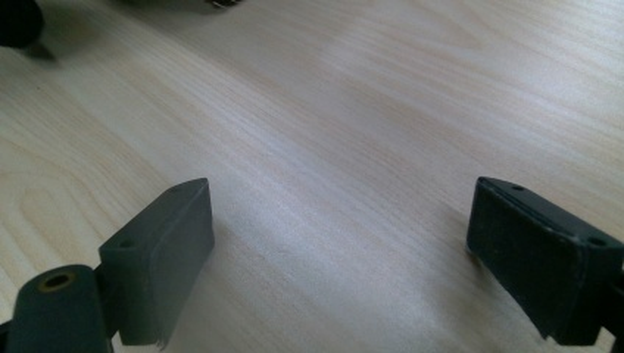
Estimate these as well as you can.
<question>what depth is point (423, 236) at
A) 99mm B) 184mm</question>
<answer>A)</answer>
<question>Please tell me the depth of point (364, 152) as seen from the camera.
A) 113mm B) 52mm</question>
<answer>A)</answer>
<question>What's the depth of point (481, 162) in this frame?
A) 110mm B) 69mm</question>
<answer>A)</answer>
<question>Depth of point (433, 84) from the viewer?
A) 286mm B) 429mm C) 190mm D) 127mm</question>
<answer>D)</answer>
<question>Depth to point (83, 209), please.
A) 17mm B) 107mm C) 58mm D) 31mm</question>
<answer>B)</answer>
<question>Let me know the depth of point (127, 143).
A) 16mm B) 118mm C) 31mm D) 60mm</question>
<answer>B)</answer>
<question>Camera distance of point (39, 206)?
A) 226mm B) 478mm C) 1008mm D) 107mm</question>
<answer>D)</answer>
